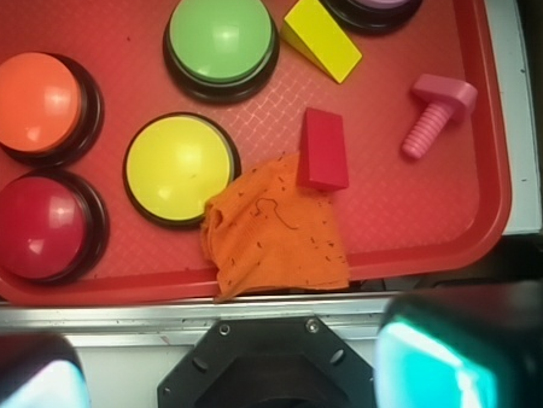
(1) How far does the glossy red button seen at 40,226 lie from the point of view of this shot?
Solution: About 249 millimeters from the camera.
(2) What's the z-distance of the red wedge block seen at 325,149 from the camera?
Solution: Roughly 290 millimeters from the viewpoint.
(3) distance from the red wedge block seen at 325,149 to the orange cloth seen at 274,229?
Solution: Close to 69 millimeters.
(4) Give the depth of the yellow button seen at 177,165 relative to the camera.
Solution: Approximately 263 millimeters.
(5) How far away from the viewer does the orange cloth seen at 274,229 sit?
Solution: It's roughly 274 millimeters from the lens.
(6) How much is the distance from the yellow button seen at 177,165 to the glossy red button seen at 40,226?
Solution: I'd say 100 millimeters.
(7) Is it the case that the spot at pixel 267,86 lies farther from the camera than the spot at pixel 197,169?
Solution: Yes
